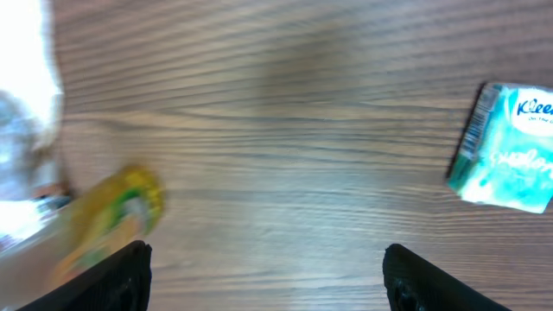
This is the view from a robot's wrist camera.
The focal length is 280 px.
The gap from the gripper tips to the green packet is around 146 mm.
